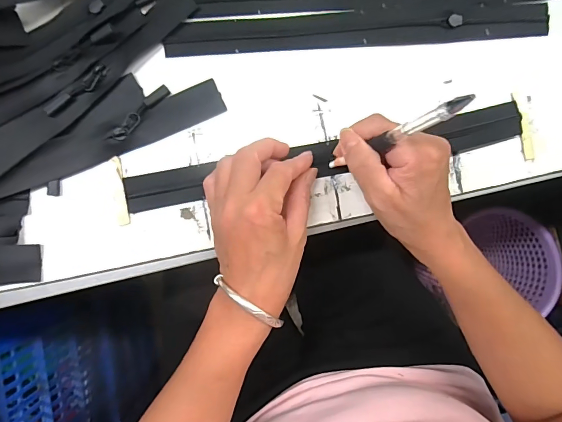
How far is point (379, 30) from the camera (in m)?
0.32
